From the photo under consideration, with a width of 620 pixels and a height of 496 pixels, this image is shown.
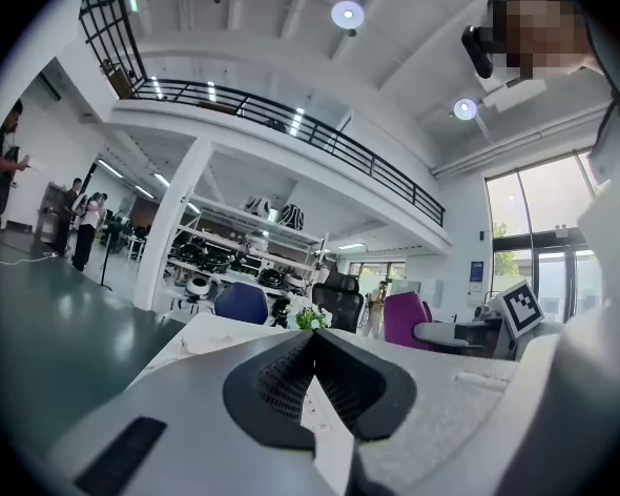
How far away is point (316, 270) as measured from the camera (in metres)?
2.166

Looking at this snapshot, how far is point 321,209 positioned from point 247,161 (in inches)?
71.30

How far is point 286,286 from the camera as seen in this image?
2144mm

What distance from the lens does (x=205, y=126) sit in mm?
1687

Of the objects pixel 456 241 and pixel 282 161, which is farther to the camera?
pixel 456 241

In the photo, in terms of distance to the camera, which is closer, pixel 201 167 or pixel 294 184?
pixel 201 167

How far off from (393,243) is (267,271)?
353.9 centimetres

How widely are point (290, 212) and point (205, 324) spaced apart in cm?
179.9

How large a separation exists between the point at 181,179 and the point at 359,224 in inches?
136.71

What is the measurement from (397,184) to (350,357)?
375.5cm

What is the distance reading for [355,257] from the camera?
514.5cm

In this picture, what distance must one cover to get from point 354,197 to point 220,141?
2110 mm

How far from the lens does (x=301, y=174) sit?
6.990 feet

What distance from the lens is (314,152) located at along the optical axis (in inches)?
82.16

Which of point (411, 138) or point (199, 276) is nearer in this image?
point (199, 276)

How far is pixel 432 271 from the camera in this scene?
3408 mm

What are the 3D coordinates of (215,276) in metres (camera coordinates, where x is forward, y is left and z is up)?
(1.741, 1.130, -0.347)

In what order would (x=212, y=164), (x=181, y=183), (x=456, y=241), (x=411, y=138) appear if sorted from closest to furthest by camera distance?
(x=181, y=183), (x=212, y=164), (x=456, y=241), (x=411, y=138)

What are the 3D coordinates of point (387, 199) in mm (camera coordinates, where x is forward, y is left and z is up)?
(2492, -1322, 843)

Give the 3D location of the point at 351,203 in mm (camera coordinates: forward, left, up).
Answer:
(2499, -679, 736)

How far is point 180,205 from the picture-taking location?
5.337ft

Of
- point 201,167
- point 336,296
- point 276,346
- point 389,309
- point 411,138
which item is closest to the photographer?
point 276,346

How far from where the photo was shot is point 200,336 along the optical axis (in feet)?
1.390
